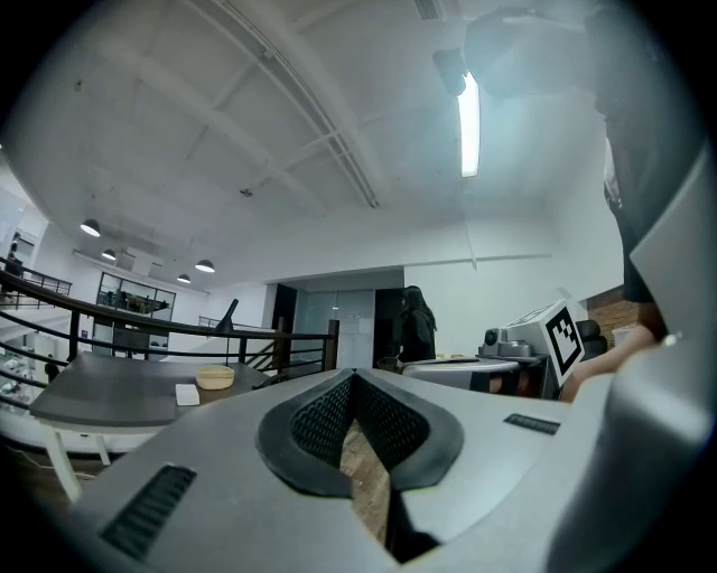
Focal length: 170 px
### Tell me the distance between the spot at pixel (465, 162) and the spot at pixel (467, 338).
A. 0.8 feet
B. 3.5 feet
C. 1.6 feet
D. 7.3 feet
D.

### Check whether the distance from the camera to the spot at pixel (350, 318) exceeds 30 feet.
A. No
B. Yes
A.

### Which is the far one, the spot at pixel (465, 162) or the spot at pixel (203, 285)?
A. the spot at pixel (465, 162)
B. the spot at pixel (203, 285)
B.

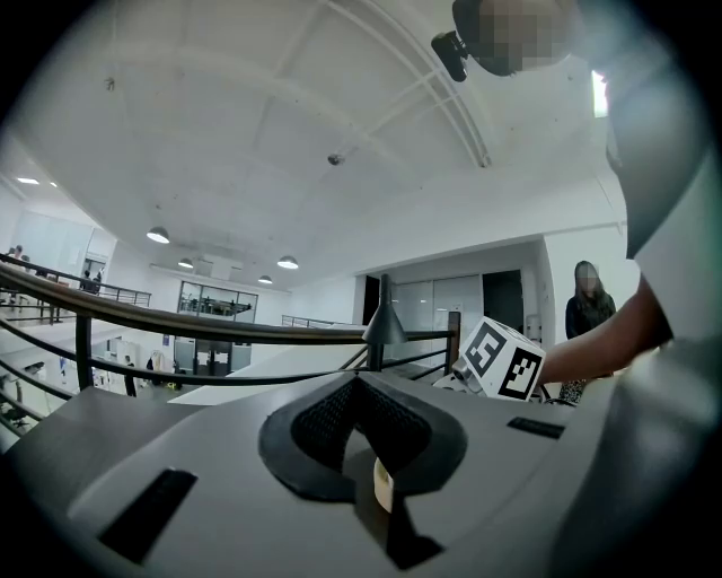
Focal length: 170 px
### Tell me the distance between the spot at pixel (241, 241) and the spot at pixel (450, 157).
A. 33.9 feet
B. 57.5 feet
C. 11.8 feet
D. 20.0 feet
D.

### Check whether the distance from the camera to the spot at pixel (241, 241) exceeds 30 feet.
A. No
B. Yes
A.

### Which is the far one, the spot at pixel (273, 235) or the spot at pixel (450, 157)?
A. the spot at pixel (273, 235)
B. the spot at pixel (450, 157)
A.

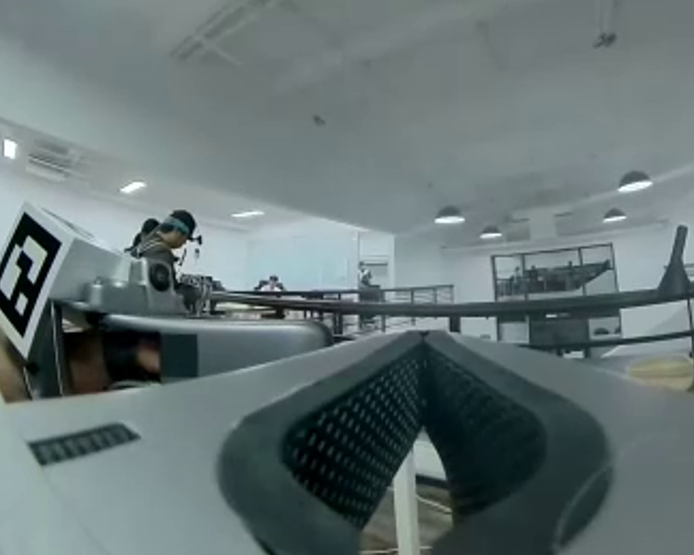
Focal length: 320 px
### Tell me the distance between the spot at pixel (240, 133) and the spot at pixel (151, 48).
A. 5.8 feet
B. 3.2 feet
A.

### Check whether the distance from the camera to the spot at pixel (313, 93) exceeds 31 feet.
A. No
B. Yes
A.

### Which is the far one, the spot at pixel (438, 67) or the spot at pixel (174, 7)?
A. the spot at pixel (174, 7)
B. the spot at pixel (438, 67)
B.

